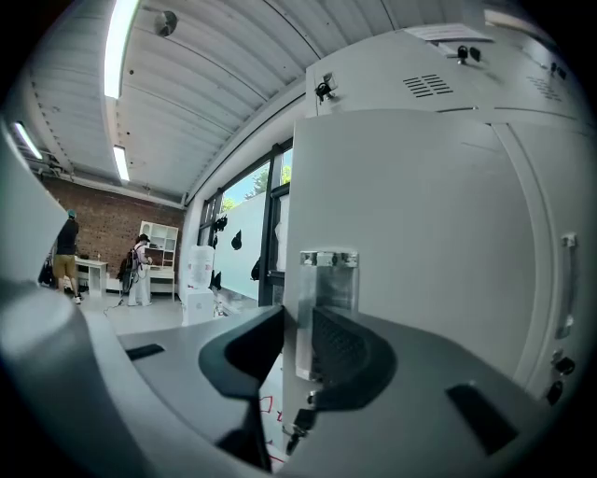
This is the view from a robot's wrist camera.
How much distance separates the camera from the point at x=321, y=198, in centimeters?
approximately 11.5 centimeters
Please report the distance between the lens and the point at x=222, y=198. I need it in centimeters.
approximately 254.4 centimeters
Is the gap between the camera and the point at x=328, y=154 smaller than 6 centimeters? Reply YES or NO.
NO
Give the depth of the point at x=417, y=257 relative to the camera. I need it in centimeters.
approximately 9.2 centimeters
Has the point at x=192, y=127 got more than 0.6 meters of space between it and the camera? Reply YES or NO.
YES
